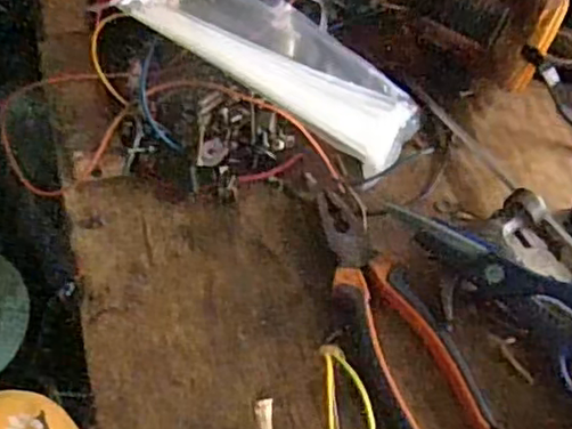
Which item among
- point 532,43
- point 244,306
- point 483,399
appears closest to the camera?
point 483,399

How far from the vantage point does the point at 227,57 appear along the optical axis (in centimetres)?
51.4

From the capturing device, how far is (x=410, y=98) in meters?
0.57

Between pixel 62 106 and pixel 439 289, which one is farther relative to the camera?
pixel 62 106

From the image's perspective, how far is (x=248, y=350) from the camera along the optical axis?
0.46 m

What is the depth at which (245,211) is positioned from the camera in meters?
0.52

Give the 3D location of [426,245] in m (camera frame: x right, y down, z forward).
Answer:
(0.093, 0.021, 0.477)

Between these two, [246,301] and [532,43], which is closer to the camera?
[246,301]

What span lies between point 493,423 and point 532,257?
0.408ft

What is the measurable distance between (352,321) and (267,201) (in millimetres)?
116

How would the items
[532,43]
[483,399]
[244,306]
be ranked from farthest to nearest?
[532,43], [244,306], [483,399]

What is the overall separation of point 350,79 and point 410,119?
0.186ft

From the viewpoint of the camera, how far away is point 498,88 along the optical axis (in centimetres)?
58.2

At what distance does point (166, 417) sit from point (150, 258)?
0.12 metres

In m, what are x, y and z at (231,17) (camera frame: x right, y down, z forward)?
(-0.040, -0.146, 0.532)

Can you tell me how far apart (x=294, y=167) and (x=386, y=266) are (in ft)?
0.37

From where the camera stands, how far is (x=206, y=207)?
51.8cm

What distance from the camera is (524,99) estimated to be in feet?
1.93

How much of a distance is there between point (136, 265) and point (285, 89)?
0.538ft

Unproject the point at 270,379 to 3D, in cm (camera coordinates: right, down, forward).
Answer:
(-0.9, 10.1, 44.3)

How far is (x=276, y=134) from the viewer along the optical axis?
1.690 feet

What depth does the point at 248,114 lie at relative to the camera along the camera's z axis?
0.51m

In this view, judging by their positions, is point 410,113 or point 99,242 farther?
point 410,113
